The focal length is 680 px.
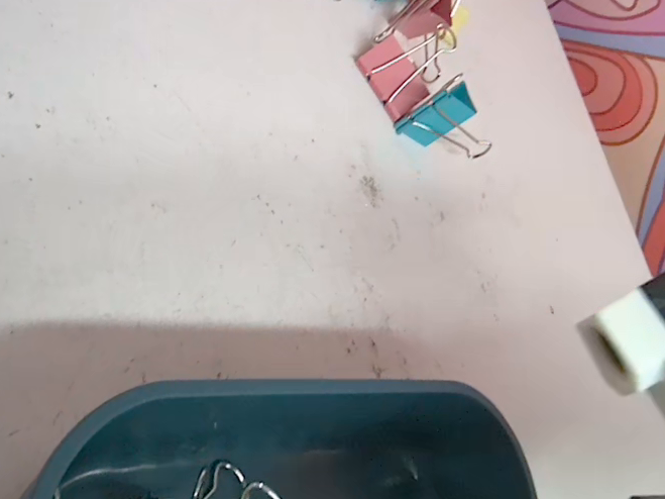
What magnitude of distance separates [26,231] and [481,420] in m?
0.229

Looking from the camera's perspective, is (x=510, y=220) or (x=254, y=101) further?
(x=510, y=220)

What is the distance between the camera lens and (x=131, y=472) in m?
0.281

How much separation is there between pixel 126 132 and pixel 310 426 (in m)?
0.162

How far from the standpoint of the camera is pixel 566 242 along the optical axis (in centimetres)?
59.8

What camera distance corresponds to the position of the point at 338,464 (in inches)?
13.82

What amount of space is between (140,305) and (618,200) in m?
0.547

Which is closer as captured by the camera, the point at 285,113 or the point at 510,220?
the point at 285,113

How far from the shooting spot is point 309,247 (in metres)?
0.395

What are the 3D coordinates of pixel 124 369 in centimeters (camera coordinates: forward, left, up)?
(29.9, 8.9, -4.7)

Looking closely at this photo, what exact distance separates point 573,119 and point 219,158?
1.522 ft

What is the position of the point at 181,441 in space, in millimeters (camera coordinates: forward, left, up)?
(282, 61, -71)

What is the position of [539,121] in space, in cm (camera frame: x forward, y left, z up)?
(64.9, -20.1, 11.8)

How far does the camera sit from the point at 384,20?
0.536 m

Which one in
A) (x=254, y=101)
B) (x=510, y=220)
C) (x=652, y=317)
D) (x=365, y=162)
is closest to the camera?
(x=652, y=317)

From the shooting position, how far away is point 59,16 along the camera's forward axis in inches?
13.20

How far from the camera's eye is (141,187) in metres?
0.335

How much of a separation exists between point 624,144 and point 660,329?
0.592 meters

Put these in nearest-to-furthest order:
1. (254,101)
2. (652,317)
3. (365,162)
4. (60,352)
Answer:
(652,317) → (60,352) → (254,101) → (365,162)

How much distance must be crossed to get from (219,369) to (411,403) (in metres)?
0.092

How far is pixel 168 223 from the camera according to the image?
0.338 meters

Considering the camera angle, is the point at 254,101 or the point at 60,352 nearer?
the point at 60,352

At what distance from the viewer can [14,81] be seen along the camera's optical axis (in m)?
0.309
